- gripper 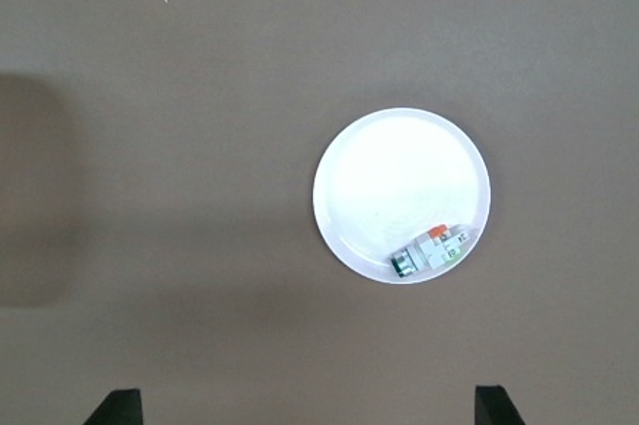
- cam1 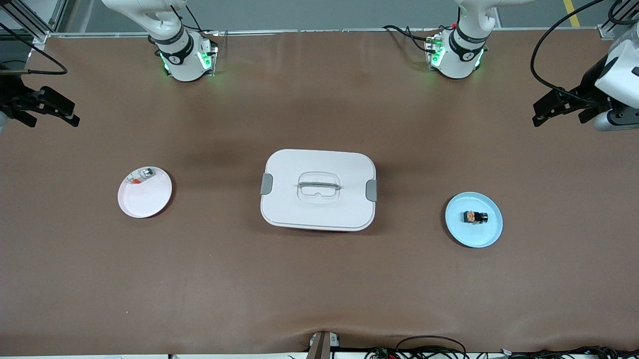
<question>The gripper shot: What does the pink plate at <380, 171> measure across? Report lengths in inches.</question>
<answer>7.3 inches</answer>
